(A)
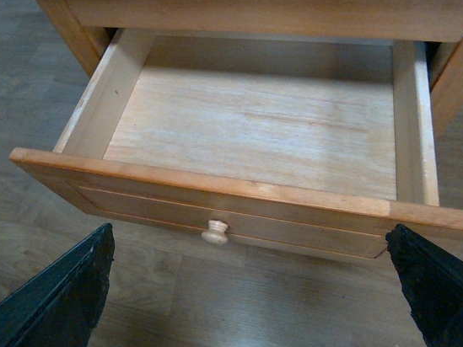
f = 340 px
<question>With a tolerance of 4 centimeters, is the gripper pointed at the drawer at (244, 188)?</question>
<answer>nope</answer>
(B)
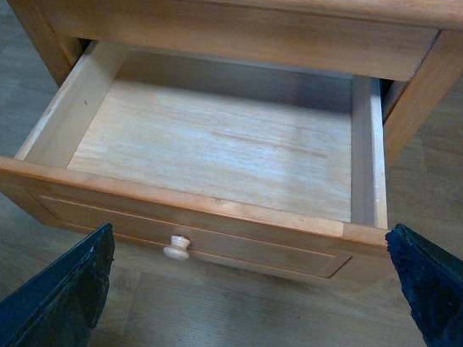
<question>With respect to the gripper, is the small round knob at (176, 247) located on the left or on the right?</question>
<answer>left</answer>
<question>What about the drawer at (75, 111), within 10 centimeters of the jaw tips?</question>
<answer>nope</answer>
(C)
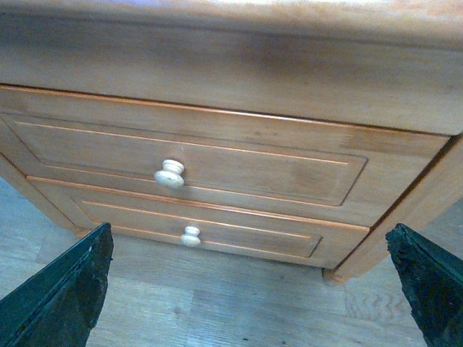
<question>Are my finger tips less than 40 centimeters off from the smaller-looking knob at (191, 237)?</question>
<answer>yep</answer>
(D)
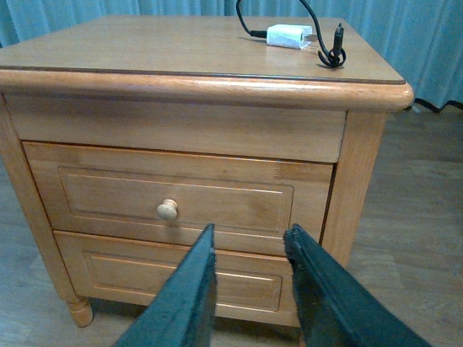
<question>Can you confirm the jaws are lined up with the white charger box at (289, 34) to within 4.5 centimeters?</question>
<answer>nope</answer>
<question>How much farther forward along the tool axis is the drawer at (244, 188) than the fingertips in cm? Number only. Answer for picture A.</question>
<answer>12.4</answer>
